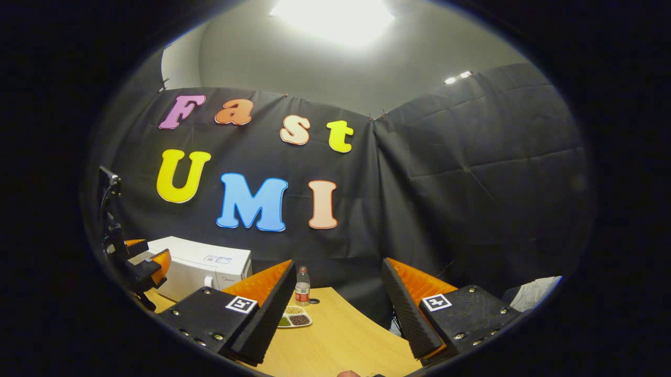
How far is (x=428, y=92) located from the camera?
71.8cm

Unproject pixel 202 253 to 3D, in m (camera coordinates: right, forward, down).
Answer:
(-0.519, 0.450, 0.266)

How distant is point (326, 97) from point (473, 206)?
1.638 metres

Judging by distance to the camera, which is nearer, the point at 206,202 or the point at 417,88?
the point at 206,202

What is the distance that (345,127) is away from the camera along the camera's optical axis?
1089mm

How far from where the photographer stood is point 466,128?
0.537 metres

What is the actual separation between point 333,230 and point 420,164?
2.034 feet

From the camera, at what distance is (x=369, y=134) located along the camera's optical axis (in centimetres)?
114.9

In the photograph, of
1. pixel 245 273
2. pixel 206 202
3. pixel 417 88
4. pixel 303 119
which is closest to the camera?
pixel 245 273

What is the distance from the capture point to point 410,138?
2.794ft

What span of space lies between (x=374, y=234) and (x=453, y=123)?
816mm

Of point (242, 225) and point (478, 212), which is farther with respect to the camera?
point (242, 225)

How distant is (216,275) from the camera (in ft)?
1.083

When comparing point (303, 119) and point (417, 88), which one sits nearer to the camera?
point (303, 119)

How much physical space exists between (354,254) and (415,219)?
1.370 feet

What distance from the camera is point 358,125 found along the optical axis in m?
1.145

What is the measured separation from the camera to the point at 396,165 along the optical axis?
36.75 inches

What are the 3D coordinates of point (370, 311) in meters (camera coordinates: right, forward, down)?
(0.212, 0.809, 0.868)

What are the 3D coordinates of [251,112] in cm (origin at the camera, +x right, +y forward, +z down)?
(-50.9, 80.6, -54.1)

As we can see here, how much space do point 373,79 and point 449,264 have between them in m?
2.069

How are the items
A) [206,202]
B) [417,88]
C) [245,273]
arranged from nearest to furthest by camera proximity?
[245,273]
[206,202]
[417,88]

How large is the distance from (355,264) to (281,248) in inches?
17.39

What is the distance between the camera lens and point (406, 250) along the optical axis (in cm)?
76.8
